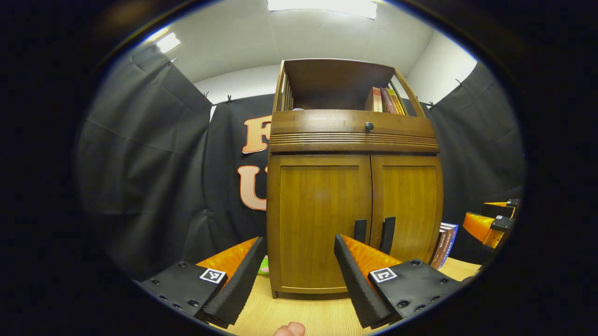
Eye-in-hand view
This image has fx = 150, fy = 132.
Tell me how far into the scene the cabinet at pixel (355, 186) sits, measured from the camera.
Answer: About 14.9 in.
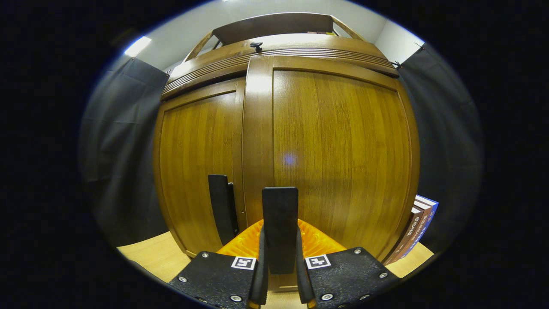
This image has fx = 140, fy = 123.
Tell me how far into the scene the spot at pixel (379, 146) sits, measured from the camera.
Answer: About 6.1 in.
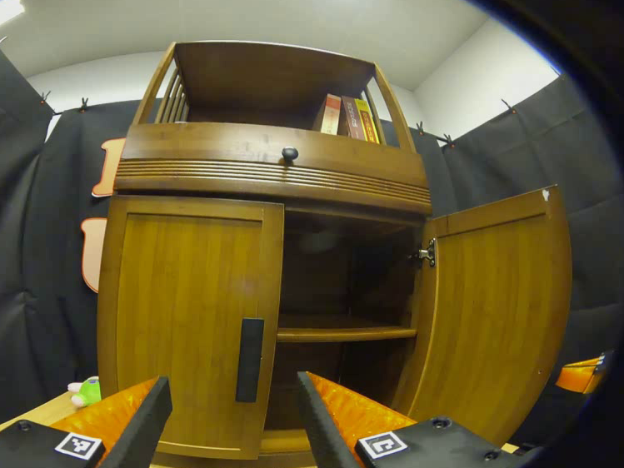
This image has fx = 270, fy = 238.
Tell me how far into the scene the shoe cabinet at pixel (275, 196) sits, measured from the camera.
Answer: About 16.1 in.
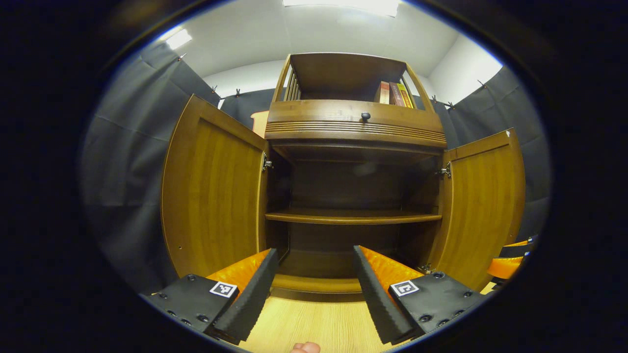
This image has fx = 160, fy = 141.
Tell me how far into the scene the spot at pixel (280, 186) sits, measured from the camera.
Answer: About 22.1 in.
